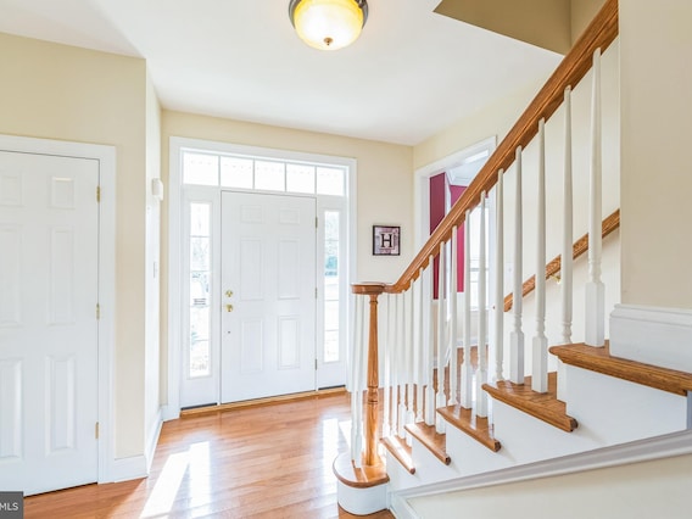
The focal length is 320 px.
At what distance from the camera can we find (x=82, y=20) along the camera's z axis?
5.31ft

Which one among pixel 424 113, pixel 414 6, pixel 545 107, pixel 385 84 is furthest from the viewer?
pixel 424 113

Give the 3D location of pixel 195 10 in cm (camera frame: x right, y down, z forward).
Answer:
(-76, -125, 159)

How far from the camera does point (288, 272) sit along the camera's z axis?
3.11 metres

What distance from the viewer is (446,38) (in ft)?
6.08

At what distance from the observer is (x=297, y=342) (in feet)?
10.3

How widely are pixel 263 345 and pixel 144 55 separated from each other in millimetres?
2381

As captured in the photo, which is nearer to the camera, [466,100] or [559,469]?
[559,469]

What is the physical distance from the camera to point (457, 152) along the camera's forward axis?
2.95 m

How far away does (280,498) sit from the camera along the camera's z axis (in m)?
1.80

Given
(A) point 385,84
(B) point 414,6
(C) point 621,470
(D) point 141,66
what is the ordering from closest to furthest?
(C) point 621,470 → (B) point 414,6 → (D) point 141,66 → (A) point 385,84

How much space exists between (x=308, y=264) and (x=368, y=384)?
159 cm

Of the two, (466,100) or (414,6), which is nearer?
(414,6)

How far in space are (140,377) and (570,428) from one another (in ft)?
7.16

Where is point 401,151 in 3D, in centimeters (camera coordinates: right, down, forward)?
(58, -116, 352)

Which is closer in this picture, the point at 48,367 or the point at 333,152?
the point at 48,367

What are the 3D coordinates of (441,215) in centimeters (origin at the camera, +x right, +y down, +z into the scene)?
(136, -64, 478)

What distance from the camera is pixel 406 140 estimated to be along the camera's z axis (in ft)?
11.2

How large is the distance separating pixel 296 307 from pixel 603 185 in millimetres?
2438

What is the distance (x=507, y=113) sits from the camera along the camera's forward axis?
2.47 metres

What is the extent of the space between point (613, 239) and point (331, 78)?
188 cm

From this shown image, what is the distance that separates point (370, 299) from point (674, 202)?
129 centimetres

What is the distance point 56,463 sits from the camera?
69.9 inches
